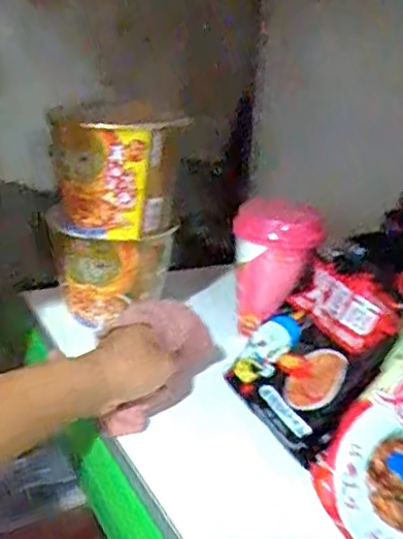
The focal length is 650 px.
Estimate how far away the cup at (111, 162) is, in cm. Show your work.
Edges: (47, 121), (193, 121)
True span ≈ 13.6 cm
Apparent span = 193 - 47 = 146 px
Depth = focal length · true span / apparent span = 650 · 13.6 / 146 = 60.5 cm
